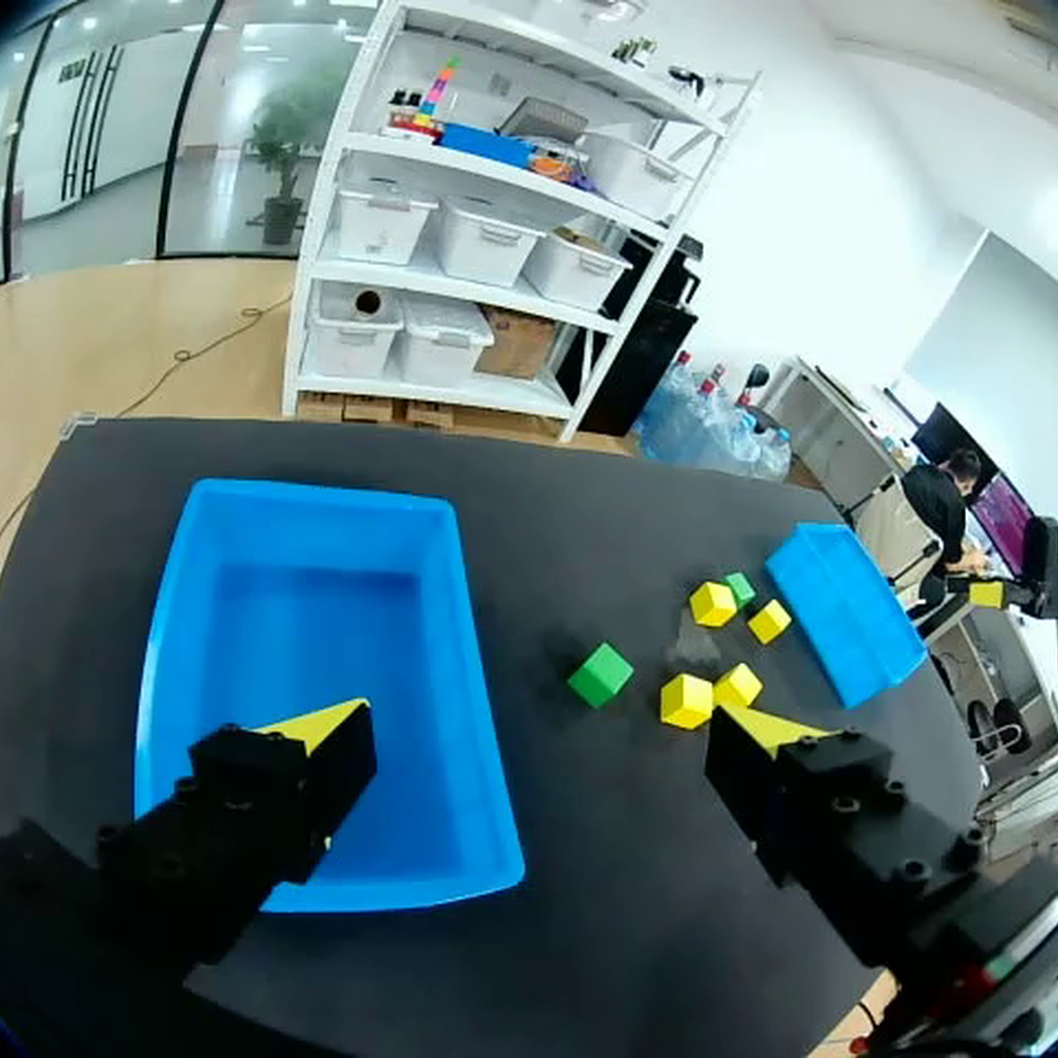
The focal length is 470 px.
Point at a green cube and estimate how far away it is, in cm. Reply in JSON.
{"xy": [602, 673], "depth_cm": 30.5}
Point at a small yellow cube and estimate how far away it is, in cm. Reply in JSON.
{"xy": [770, 622], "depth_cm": 42.8}
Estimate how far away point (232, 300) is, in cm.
163.4
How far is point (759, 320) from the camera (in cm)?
211.2
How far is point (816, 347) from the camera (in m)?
2.303
